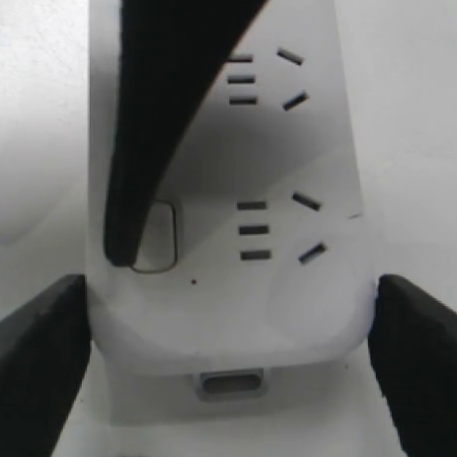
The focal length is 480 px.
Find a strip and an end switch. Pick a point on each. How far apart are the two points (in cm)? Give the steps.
Strip: at (242, 312), depth: about 11.5 cm
End switch: at (161, 237), depth: about 11.9 cm
Gap across the image: about 2.6 cm
Depth gap = 11.9 - 11.5 = 0.4 cm
Total distance = sqrt(gap across the image^2 + depth gap^2) = sqrt(2.6^2 + 0.4^2) = 2.6 cm
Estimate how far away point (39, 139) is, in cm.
15.7
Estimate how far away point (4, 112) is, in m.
0.158
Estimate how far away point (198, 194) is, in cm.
12.3
